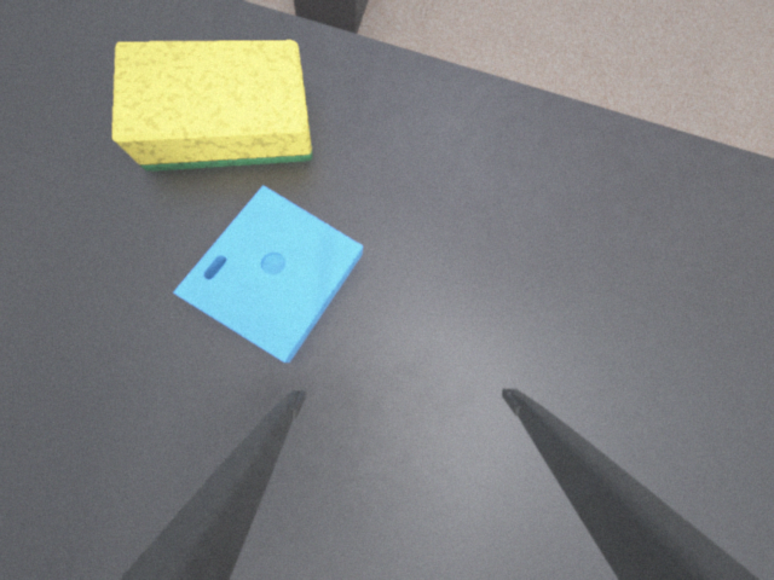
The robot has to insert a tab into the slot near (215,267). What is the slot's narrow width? Around 6 mm.
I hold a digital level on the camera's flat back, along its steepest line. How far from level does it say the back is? Around 15 degrees.
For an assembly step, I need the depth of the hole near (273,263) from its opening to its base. Around 4 mm.
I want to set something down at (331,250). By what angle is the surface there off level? Around 0 degrees.
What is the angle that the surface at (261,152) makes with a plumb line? Around 2 degrees.
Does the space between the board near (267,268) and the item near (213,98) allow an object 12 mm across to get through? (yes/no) Yes.
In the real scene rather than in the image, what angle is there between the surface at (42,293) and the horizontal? Around 0 degrees.
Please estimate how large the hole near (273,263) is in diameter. Around 14 mm.
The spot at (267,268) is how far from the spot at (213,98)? Around 107 mm.
